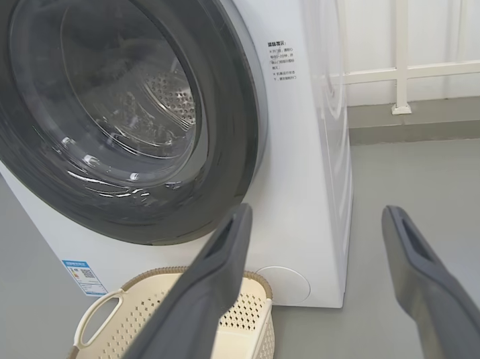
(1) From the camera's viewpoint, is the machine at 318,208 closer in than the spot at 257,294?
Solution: Yes
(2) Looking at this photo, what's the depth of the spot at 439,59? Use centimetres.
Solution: 102 centimetres
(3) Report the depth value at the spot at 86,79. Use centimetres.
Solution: 56 centimetres
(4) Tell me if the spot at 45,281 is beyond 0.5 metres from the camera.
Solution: Yes
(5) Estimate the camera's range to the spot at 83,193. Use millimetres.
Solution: 565 millimetres
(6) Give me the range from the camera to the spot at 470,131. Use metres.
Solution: 1.00 metres
